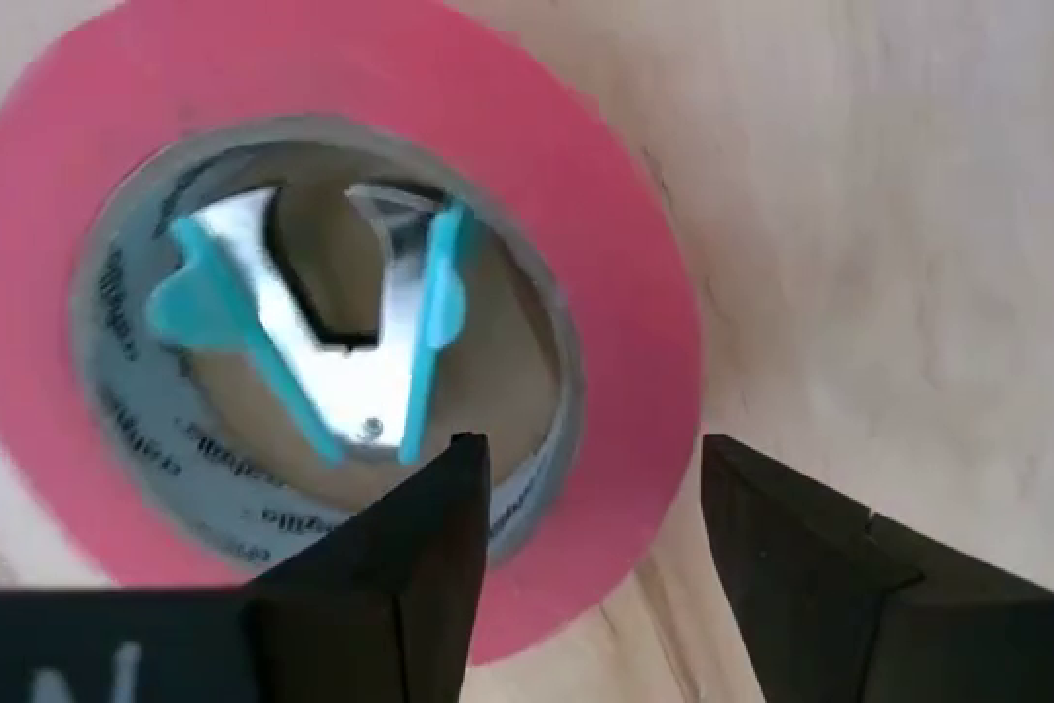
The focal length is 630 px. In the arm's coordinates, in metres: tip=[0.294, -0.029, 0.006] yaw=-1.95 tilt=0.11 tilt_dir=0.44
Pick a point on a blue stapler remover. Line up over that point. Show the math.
Blue stapler remover: at (338, 383)
Where the gripper would land: (600, 467)
Offset right in the image ≈ -0.046 m
Offset up in the image ≈ 0.014 m
Image right, in the arm's axes = (cos(yaw), sin(yaw)) = (cos(-1.95), sin(-1.95)) = (-0.370, -0.929)
Image up, in the arm's axes = (-sin(yaw), cos(yaw)) = (0.929, -0.370)
Move = offset right × image right + offset up × image up = -0.046 × (-0.370, -0.929) + 0.014 × (0.929, -0.370) = (0.030, 0.038) m
Goal = tip + move = (0.294, -0.029) + (0.030, 0.038) = (0.324, 0.009) m
Length of the move = √(0.030² + 0.038²) = 0.048 m
Lined up to begin with (within 0.02 m)? 0.048 ≥ 0.02, so no
